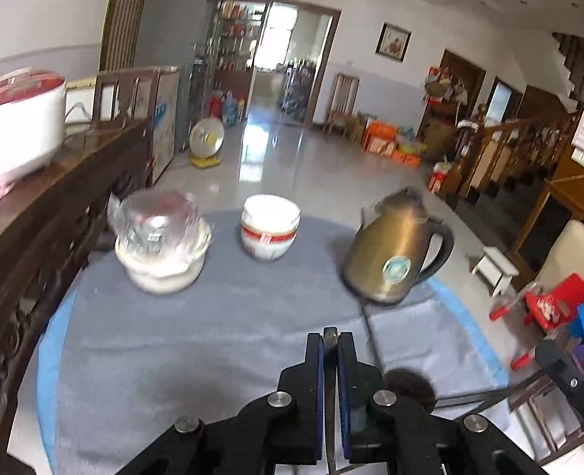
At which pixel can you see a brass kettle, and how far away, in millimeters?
(391, 260), 519 millimeters

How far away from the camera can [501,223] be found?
235.2cm

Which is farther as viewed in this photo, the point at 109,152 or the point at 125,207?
the point at 109,152

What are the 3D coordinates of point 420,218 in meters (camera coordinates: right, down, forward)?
(0.232, -0.037, 0.500)

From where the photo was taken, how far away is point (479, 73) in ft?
12.662

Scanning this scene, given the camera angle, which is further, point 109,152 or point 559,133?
point 559,133

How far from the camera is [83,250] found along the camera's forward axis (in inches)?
21.39

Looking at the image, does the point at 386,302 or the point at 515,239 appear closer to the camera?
the point at 386,302

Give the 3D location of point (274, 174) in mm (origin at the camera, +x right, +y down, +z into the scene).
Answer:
(-170, -583, 2695)

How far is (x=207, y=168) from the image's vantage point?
2.556m

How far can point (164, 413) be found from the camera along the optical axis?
324 mm

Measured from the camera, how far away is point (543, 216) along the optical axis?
5.421ft

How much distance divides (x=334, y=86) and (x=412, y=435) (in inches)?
187.59

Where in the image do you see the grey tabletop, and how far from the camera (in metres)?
(210, 344), 0.436 metres

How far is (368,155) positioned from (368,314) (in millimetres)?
3694

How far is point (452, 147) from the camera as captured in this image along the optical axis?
12.685 ft

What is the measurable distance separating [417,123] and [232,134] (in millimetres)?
3067

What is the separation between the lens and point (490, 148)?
259.5 cm

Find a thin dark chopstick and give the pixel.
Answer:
[331,455]

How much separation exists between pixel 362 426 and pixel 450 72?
17.976 feet
